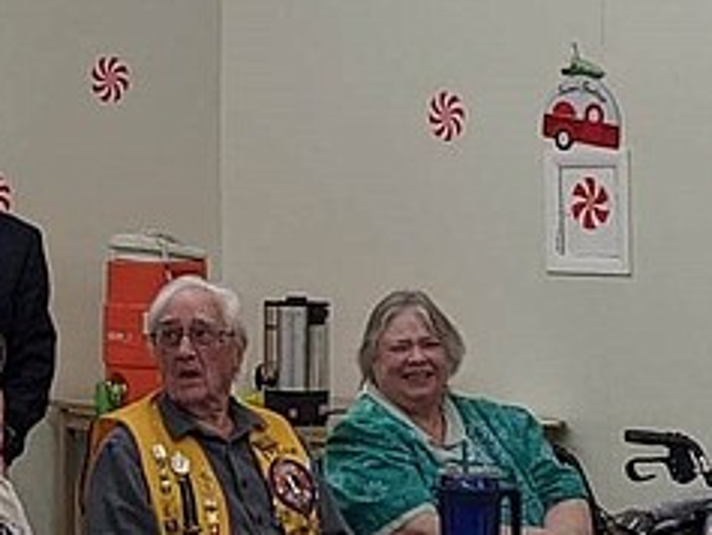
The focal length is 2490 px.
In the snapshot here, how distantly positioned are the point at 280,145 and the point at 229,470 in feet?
8.34

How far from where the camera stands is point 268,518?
4082mm

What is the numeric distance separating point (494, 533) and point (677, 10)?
7.71ft

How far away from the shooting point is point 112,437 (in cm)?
393

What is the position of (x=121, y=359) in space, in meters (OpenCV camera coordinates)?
(-0.59, 0.23, 6.23)

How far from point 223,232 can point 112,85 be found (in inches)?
21.3

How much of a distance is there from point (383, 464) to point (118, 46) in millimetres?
2330

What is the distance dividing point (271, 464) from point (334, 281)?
90.4 inches

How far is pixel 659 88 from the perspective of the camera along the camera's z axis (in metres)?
5.73

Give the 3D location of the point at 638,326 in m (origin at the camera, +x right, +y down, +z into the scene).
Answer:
(0.64, 0.13, 5.78)

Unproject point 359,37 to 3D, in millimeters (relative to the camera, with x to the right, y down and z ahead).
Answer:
(4, -582, 6327)

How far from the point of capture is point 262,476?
13.5 ft

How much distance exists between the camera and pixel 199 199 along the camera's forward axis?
261 inches

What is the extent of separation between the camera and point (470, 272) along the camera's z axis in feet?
20.1

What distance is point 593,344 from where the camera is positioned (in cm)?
586

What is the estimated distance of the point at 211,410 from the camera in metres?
4.06

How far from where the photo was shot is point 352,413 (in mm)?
4484
